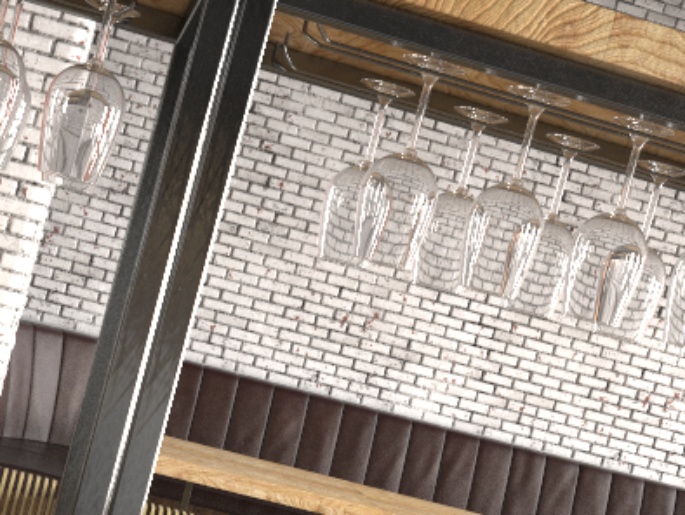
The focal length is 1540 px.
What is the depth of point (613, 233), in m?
2.00
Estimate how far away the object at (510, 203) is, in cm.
202.8
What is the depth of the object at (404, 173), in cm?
200.5
